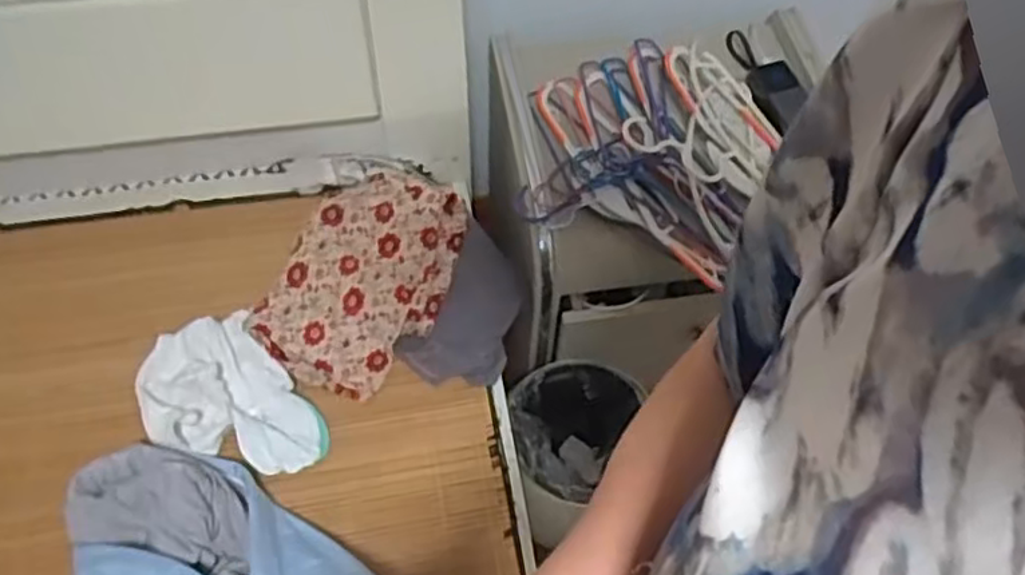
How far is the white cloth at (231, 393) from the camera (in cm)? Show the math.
Edges: (141, 421), (326, 421)
Real span: about 21.3 cm
Span in the image = 326 - 141 = 185 px
Focal length: about 810 px
Depth = focal length * real span / span in the image = 810 * 21.3 / 185 = 93.3 cm
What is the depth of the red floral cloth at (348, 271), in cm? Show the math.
Edges: (429, 178), (302, 382)
Real span: about 29.8 cm
Span in the image = sqrt((429 - 302)^2 + (382 - 178)^2) = 240 px
Depth = focal length * real span / span in the image = 810 * 29.8 / 240 = 100.6 cm
